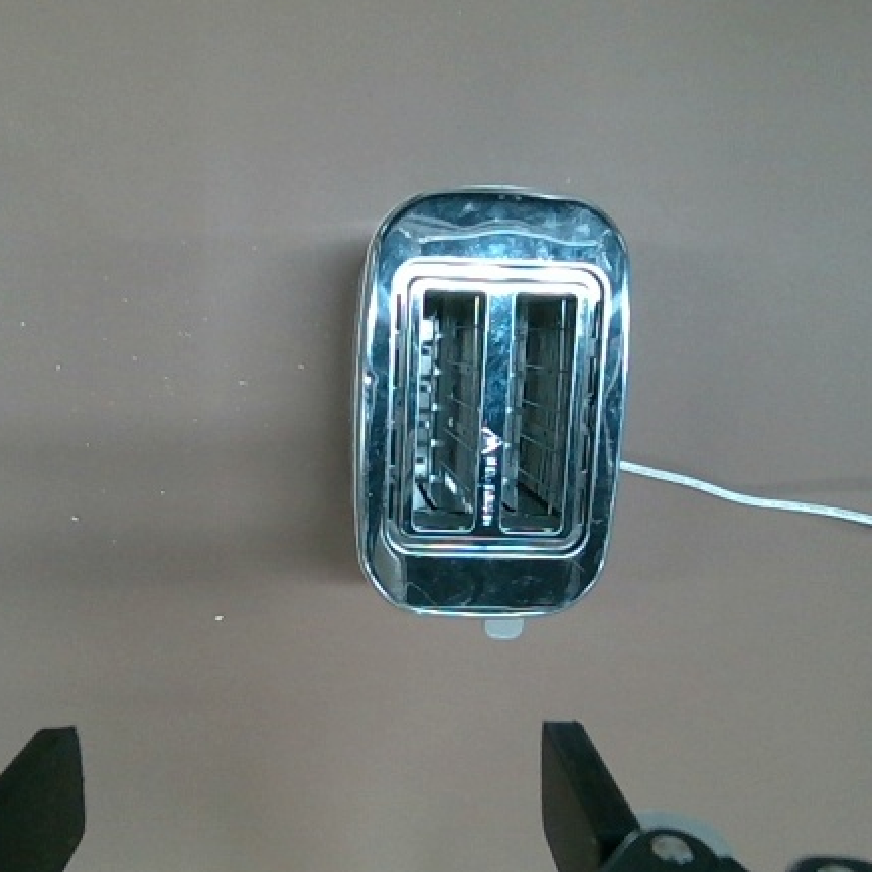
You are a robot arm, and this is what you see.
Question: The toaster width?
Answer: roughly 15.8 centimetres

Question: Whats the length of the toaster
Answer: roughly 24.3 centimetres

